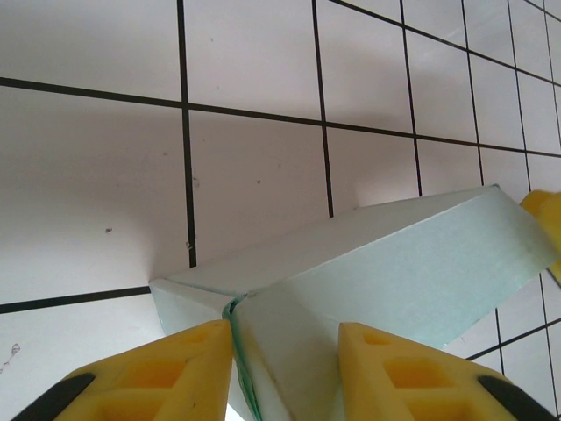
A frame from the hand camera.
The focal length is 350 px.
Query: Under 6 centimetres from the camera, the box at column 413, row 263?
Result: No
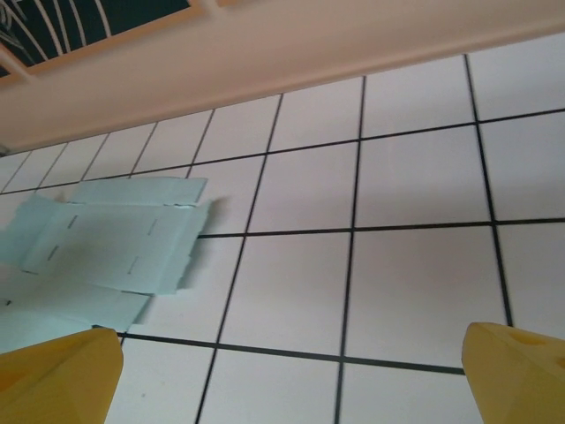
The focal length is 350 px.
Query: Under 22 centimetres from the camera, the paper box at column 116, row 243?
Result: No
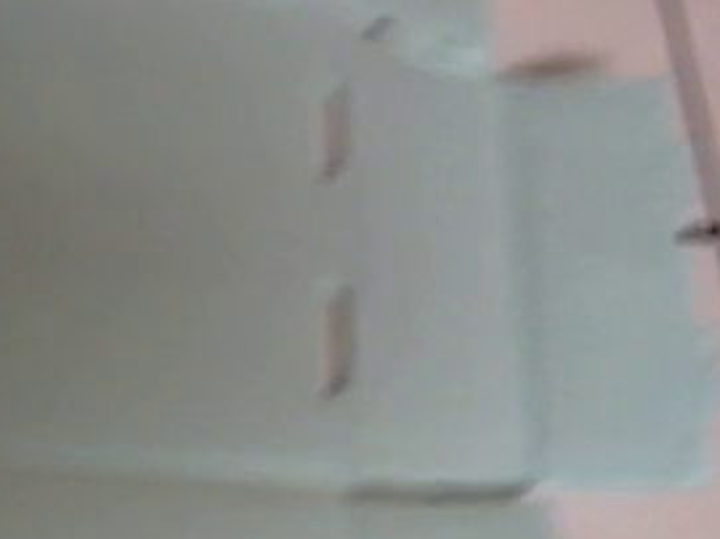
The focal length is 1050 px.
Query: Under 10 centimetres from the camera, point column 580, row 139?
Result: No
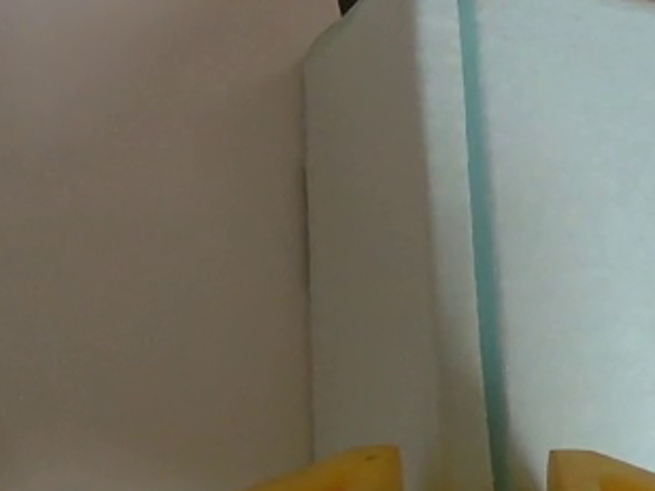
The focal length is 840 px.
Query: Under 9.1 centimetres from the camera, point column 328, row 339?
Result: No
